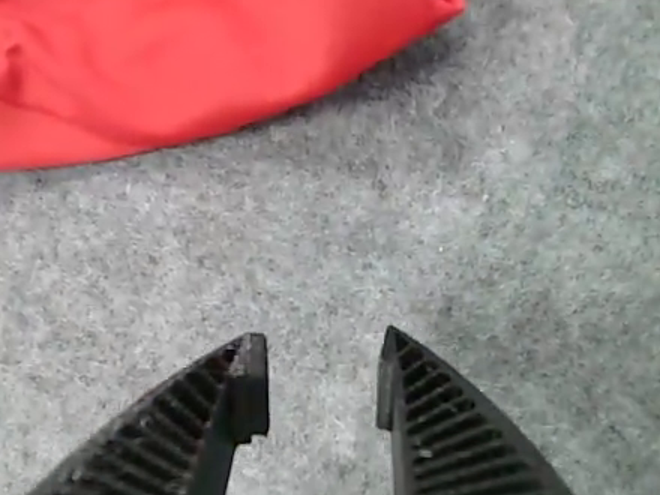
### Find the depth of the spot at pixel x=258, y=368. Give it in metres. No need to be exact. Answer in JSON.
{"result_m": 0.12}

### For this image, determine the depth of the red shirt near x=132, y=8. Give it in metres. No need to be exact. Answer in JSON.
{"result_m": 0.17}

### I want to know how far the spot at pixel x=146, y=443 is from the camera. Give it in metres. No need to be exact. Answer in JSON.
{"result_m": 0.10}

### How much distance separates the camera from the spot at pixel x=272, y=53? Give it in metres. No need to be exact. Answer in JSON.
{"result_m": 0.16}

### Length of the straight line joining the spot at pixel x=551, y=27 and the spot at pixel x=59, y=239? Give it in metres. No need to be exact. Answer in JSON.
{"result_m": 0.14}

